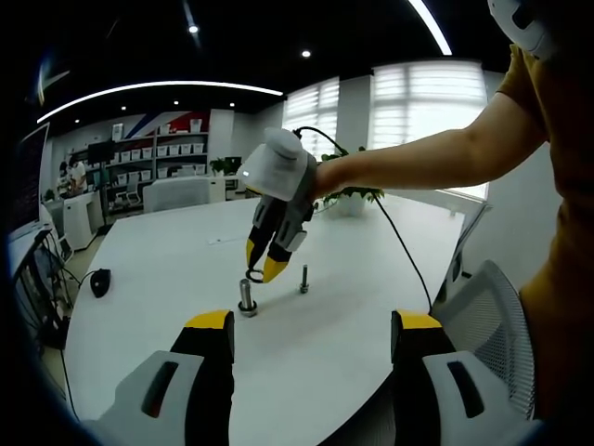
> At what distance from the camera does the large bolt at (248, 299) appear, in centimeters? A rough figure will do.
approximately 30 cm
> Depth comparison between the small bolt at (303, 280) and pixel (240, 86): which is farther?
pixel (240, 86)
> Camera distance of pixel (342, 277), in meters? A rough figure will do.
approximately 0.45 m
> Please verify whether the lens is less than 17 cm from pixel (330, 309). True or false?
false
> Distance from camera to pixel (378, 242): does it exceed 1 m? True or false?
false
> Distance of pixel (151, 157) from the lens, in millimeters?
approximately 3541 mm
